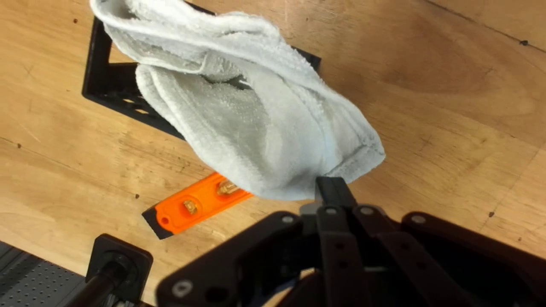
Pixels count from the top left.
What's the z-distance of the cloth at (273, 111) from the camera? A rough figure will do. Tell me briefly.
It's 163 mm away.
Is the spot at (443, 144) at less than 200 mm from the camera?
no
Tell me the distance from the viewpoint to the spot at (433, 222). A rough figure will do. Tell me briefly.
Somewhere near 118 mm.
Checking: how far is the spot at (127, 106) from my camera right now? A rough figure will do. Tell me briefly.
I'd say 207 mm.
What's the depth to the spot at (236, 218)? A rough figure will do. Tell me briefly.
About 364 mm.
